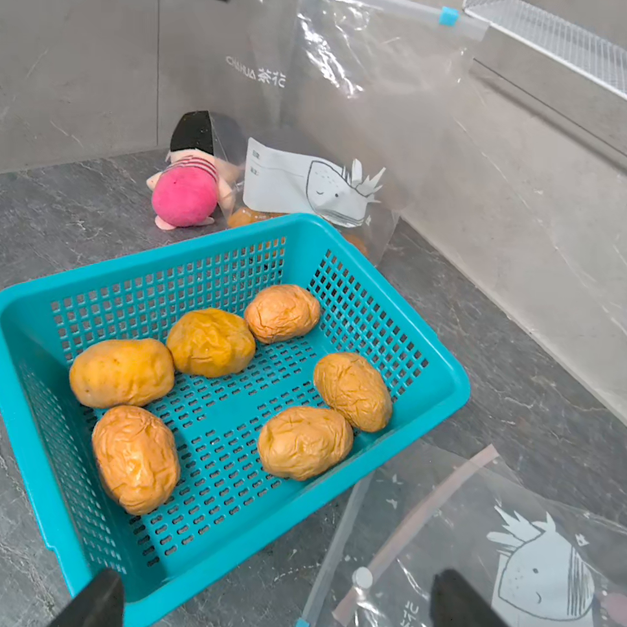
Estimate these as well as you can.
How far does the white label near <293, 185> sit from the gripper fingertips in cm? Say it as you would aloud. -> Forty-three centimetres.
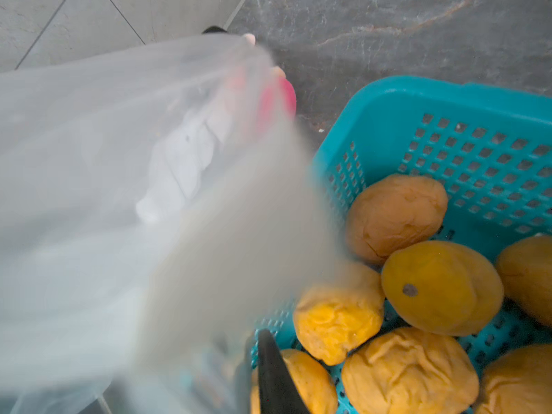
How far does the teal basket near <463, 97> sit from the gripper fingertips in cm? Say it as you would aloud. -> Nineteen centimetres.
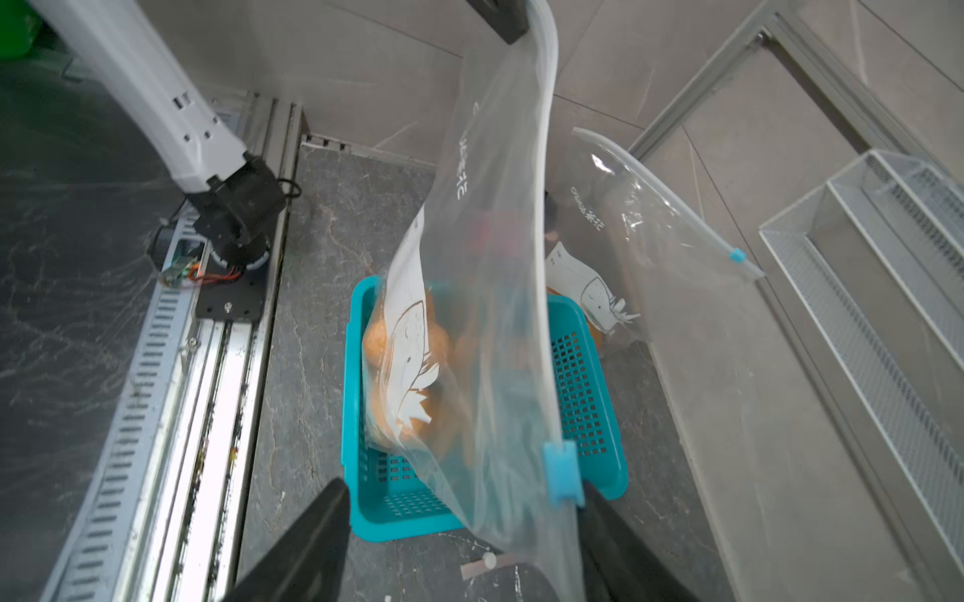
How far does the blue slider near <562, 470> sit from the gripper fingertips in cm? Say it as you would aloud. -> Three centimetres.
